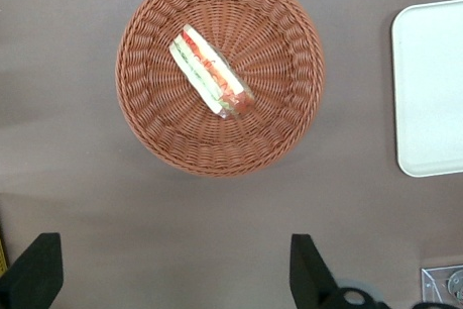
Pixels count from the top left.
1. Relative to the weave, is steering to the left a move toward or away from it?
toward
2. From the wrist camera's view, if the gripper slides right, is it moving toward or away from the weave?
away from
